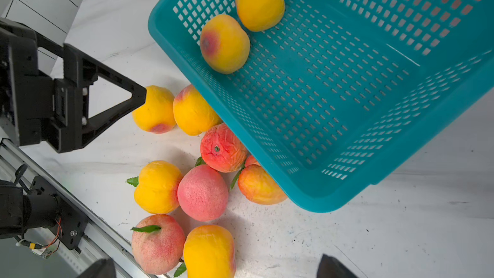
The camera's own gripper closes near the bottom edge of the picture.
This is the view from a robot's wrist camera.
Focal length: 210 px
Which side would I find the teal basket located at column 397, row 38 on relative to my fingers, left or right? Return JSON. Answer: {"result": "right"}
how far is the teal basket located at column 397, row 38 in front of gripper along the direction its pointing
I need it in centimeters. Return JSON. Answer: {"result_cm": 24.9}
